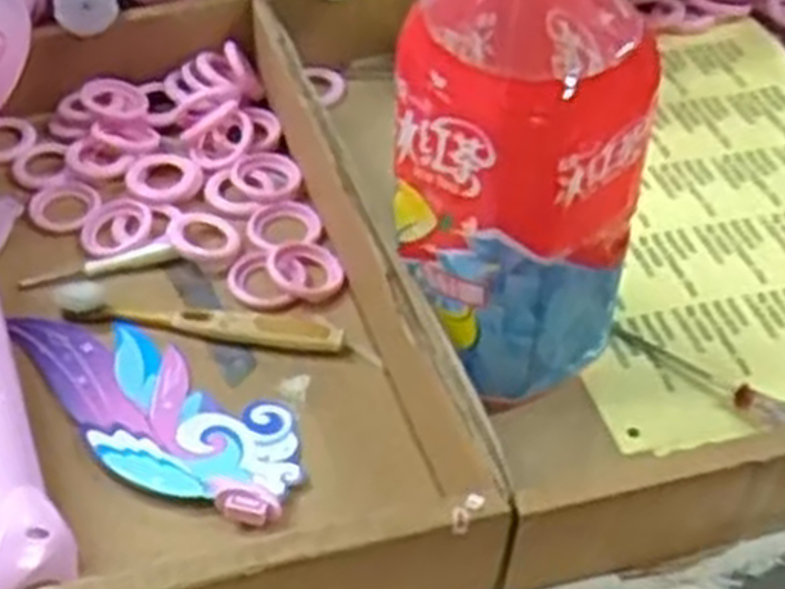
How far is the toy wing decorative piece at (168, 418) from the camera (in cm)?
52.2
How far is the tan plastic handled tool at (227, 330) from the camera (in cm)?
54.8
